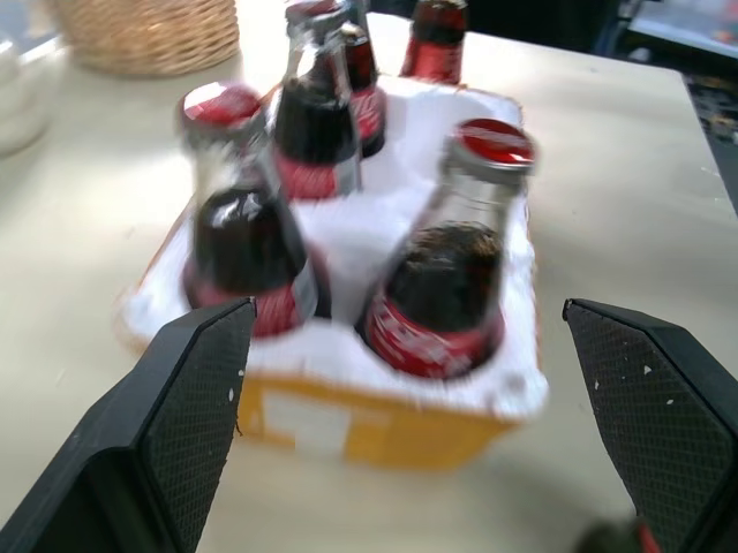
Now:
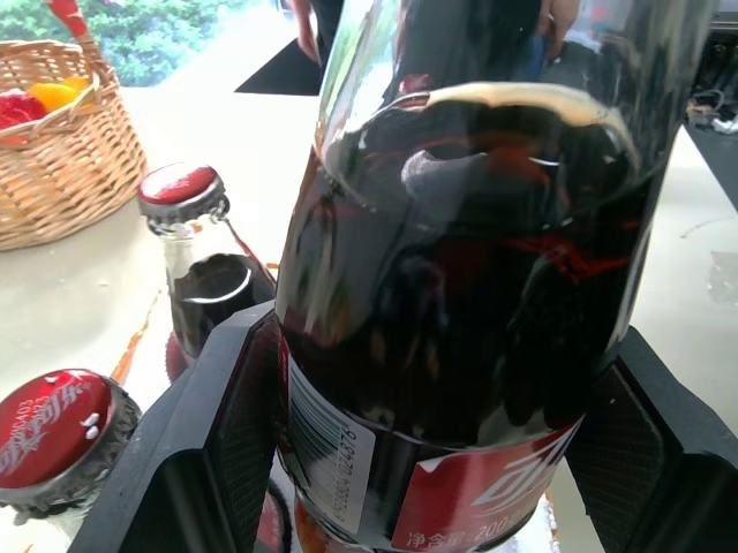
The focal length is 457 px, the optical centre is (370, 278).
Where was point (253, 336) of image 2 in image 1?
on the gripper
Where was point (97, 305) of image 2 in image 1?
hidden
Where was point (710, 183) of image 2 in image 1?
[692, 122]
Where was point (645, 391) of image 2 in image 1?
on the gripper
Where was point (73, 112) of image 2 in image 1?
out of view
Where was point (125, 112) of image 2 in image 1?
out of view
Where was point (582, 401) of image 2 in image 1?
on the gripper
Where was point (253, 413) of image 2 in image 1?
on the gripper
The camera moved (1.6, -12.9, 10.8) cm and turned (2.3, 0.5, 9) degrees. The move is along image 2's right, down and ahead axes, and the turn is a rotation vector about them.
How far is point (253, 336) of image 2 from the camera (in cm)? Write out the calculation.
Same point in image 1: it moves with the camera, so can't triangulate
Depth ~ 7.7 cm
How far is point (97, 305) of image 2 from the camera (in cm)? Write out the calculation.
Same point in image 1: hidden, so can't triangulate
Depth ~ 33.4 cm
